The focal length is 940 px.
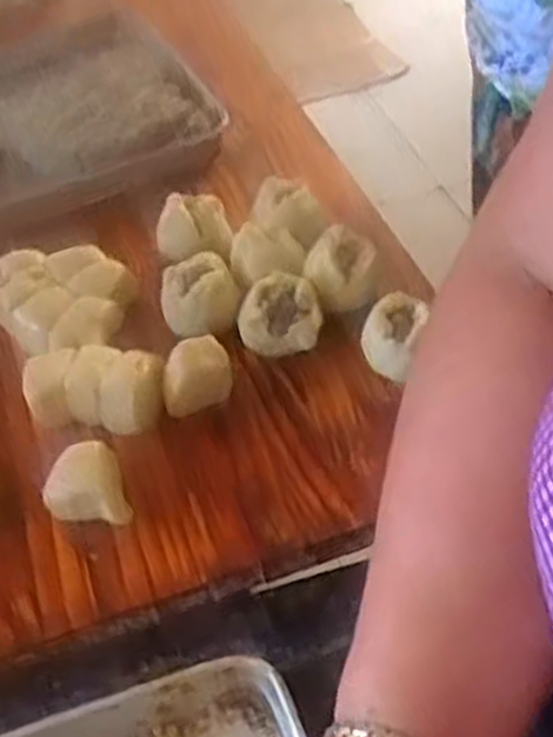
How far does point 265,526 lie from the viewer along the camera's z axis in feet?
2.36

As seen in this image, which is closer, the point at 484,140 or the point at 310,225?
the point at 310,225

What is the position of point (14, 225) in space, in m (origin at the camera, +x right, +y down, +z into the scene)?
(-0.293, -0.159, 1.071)

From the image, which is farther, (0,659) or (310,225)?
(310,225)

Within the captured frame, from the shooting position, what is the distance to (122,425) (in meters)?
0.81

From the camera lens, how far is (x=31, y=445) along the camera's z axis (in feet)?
2.84

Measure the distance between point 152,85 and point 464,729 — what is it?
1.02 m

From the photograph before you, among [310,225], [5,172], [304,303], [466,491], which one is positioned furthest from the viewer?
[5,172]

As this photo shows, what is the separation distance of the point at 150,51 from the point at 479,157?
0.45 metres

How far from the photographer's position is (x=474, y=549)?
32.9 cm

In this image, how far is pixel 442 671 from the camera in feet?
1.05

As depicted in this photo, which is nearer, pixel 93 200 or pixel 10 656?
pixel 10 656

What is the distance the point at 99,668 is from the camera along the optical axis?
0.72 metres

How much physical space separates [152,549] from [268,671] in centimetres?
14.8

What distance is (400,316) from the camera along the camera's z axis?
795 mm

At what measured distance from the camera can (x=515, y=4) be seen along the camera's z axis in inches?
39.21

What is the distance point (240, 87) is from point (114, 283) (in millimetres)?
682

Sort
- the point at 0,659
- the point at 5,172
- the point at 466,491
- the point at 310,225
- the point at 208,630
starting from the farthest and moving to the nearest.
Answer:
the point at 5,172 > the point at 310,225 > the point at 208,630 > the point at 0,659 > the point at 466,491

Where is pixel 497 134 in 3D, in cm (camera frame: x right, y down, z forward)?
(25.9, -27.3, 111.0)

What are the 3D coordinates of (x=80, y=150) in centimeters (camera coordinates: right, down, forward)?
(-22.5, -25.0, 110.3)

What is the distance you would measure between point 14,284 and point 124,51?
43.9cm

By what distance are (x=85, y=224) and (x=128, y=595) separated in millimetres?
554

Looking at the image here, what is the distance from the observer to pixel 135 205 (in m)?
1.15
